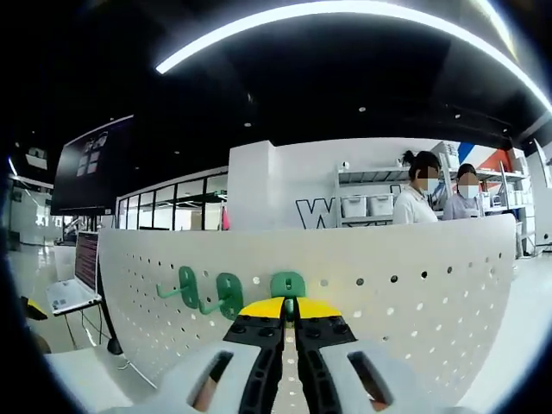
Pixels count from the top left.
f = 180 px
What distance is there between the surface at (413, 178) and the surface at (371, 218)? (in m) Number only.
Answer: 1.05
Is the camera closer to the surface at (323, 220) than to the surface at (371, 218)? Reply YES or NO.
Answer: NO
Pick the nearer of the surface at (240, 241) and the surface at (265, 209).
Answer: surface at (240, 241)
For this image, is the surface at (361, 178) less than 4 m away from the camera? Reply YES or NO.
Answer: YES
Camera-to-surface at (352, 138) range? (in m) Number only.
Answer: 2.61
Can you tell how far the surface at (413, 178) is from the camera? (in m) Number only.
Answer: 0.92
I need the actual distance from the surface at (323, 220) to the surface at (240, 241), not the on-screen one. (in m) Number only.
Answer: 2.55
